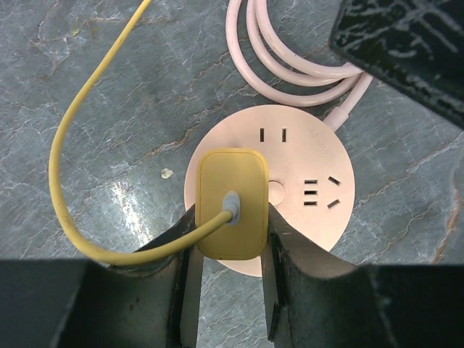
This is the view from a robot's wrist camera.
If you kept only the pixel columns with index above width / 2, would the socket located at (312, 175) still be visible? yes
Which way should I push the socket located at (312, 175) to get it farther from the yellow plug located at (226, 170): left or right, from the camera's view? right
